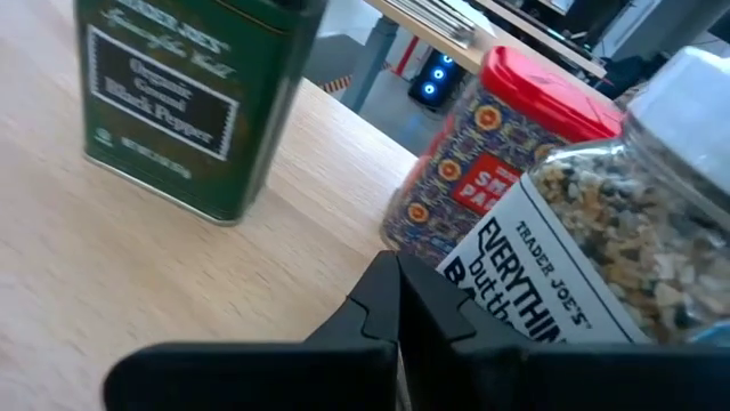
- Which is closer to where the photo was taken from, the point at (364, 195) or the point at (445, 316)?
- the point at (445, 316)
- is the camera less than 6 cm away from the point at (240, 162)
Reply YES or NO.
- NO
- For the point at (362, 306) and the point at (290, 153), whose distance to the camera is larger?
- the point at (290, 153)
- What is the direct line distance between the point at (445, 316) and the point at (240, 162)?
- 8 cm
